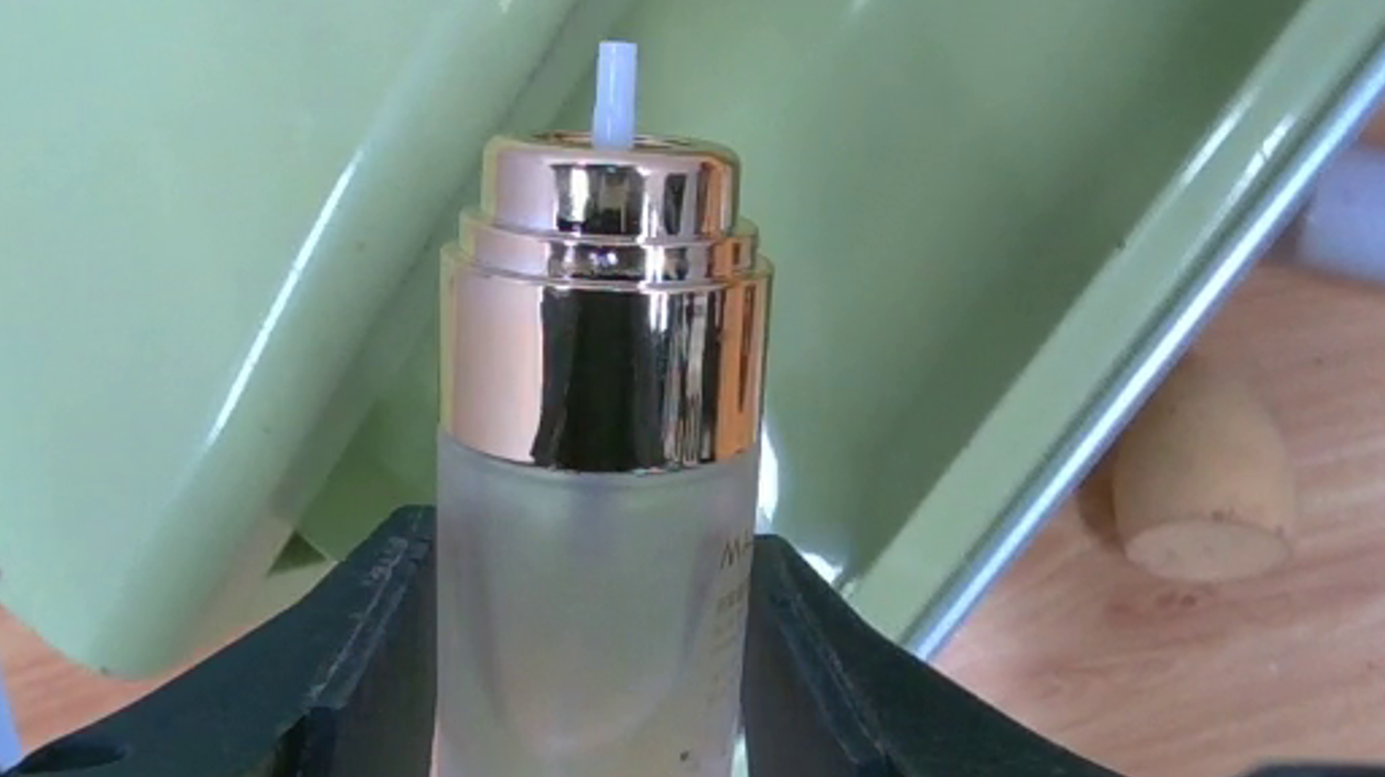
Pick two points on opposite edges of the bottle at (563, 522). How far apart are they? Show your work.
Real size ≈ 3.4 cm
Edges: (437, 514), (752, 535)
Size in the image = √((752 − 437)² + (535 − 514)²) = 316 px
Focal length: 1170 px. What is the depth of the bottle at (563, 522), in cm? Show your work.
Distance from the camera = focal length × real size / size in the image = 1170 × 3.4 / 316 = 12.6 cm
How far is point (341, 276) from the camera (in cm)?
18.6
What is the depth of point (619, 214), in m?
0.116
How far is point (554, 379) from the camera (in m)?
0.116
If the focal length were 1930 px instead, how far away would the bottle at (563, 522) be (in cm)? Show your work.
Distance from the camera = focal length × real size / size in the image = 1930 × 3.4 / 316 = 20.8 cm
